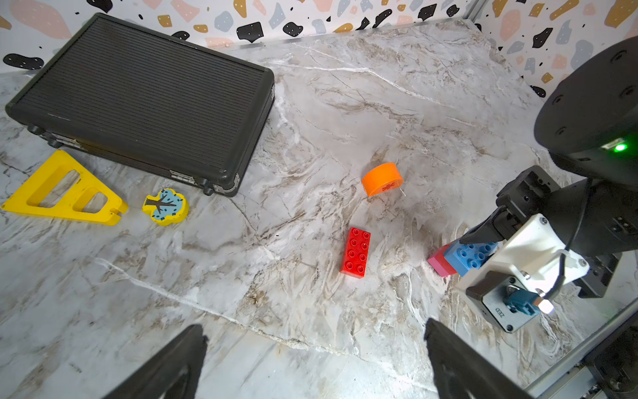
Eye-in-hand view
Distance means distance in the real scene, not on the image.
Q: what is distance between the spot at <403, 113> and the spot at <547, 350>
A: 43.8 centimetres
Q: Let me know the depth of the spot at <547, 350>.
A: 33.2 centimetres
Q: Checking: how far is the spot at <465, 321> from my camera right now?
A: 33.0 centimetres
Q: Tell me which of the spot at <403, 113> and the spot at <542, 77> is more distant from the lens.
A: the spot at <542, 77>
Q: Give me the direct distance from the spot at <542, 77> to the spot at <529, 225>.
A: 67.3 centimetres
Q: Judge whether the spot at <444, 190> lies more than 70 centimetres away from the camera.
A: nope
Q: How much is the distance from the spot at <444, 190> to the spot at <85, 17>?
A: 68.7 centimetres
